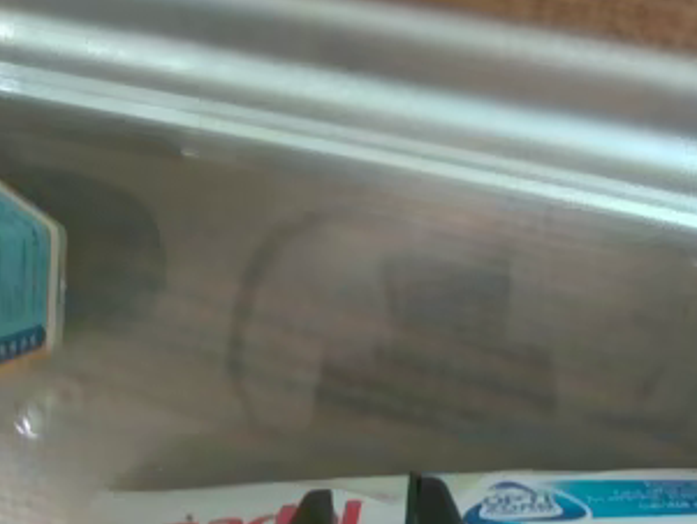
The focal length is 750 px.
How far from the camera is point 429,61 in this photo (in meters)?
0.138

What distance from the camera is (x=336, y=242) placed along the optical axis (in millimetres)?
143

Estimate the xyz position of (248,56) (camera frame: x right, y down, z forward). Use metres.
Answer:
(-0.019, -0.039, 0.141)

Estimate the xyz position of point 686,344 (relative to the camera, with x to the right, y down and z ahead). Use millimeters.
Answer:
(62, 15, 138)

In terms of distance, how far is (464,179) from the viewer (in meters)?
0.139

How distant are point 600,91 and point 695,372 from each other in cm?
5.4

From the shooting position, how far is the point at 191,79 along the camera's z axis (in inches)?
5.63

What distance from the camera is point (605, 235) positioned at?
5.41 inches

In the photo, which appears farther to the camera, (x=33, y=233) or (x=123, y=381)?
(x=123, y=381)

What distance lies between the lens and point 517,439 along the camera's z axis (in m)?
0.143

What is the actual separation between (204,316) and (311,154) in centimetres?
3.8

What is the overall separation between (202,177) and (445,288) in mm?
51

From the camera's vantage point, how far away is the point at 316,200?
0.468 feet

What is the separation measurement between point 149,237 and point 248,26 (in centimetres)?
4.5

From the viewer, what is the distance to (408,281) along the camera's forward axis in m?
0.142

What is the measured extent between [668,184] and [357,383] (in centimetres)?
6.8

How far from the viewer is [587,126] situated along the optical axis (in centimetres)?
13.6

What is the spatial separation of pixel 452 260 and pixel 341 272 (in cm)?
2.1

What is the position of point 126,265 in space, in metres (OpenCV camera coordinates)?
(-0.044, 0.001, 0.148)
